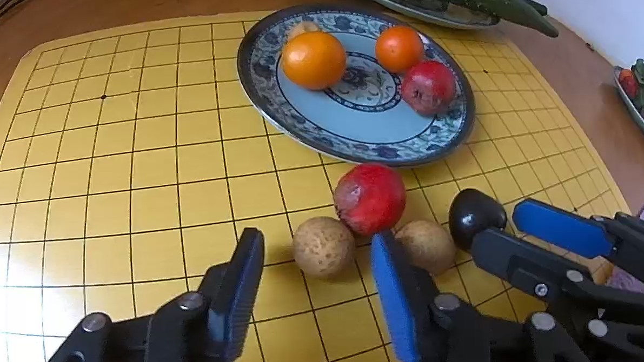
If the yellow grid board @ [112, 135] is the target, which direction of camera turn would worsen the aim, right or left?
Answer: right
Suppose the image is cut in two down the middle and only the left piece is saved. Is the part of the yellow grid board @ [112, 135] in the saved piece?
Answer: yes
